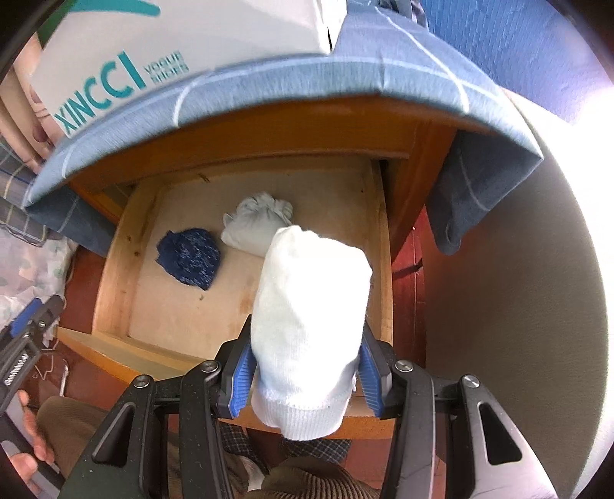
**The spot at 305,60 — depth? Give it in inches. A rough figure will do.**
3 inches

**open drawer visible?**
Yes

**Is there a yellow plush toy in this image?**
No

